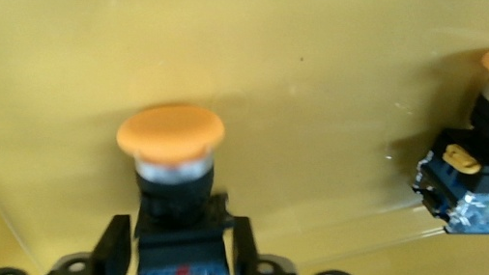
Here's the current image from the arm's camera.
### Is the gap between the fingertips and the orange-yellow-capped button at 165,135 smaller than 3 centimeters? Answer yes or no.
No

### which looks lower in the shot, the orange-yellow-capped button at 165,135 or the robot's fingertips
The robot's fingertips

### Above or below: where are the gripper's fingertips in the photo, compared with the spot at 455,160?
Below

